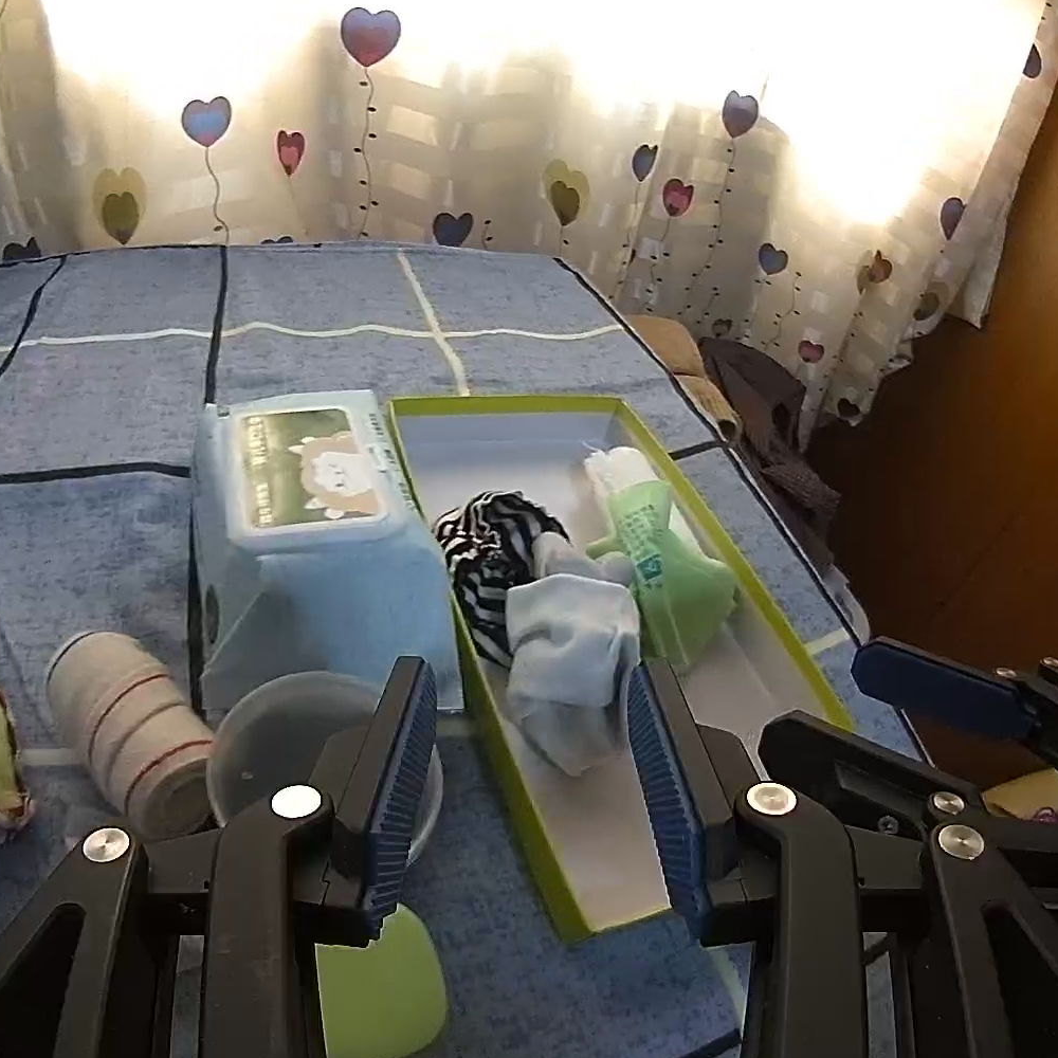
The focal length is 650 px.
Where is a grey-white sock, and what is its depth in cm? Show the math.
Pixel: (573, 648)
Edge pixels: (568, 775), (575, 573)
Apparent span = √((575 - 568)² + (775 - 573)²) = 202 px
Real span ≈ 8.2 cm
Depth = focal length × real span / apparent span = 650 × 8.2 / 202 = 26.4 cm
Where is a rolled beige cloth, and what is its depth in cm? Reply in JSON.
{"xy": [129, 732], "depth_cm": 17.1}
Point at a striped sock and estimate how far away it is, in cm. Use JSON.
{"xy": [494, 552], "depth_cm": 28.4}
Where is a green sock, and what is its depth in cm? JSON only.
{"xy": [669, 584], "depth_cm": 29.9}
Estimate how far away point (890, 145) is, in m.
0.690
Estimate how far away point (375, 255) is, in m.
0.561
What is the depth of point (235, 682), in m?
0.206
